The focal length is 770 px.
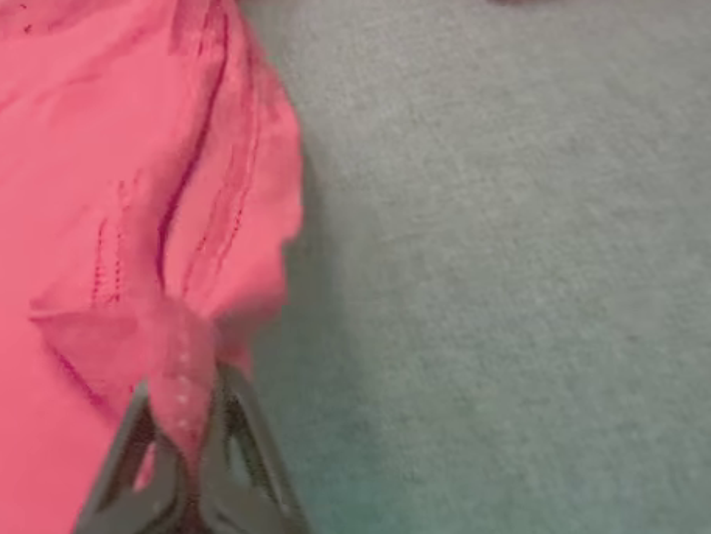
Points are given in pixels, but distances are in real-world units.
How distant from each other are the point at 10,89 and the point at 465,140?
168 millimetres

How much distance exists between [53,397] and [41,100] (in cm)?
14.7

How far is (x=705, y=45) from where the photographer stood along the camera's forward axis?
260 millimetres

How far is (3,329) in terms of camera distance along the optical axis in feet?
0.582

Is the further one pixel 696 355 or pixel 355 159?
pixel 355 159

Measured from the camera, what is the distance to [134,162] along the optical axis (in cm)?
22.0

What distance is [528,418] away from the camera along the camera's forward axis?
0.587 feet

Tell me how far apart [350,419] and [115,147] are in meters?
0.116

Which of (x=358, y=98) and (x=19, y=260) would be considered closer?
(x=19, y=260)

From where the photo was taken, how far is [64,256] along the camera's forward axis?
19.3 cm

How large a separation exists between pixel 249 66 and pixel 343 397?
0.391ft

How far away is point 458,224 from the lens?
0.714 ft

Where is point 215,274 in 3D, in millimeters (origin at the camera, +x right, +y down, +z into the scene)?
(-31, 2, 167)

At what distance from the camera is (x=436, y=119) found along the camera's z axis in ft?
0.816

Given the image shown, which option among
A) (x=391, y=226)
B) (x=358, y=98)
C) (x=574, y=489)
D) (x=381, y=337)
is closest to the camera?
(x=574, y=489)

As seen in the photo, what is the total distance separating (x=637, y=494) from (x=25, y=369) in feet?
0.438

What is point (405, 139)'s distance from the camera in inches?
9.58

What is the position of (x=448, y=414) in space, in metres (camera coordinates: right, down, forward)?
(0.021, 0.034, 0.181)

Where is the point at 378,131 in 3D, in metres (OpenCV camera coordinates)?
(0.006, -0.041, 0.248)

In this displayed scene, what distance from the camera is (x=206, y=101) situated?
0.738ft

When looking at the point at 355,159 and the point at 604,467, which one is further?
the point at 355,159

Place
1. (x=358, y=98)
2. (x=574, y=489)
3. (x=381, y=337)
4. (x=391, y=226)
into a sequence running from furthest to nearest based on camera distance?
1. (x=358, y=98)
2. (x=391, y=226)
3. (x=381, y=337)
4. (x=574, y=489)

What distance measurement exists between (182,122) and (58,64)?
0.329 feet
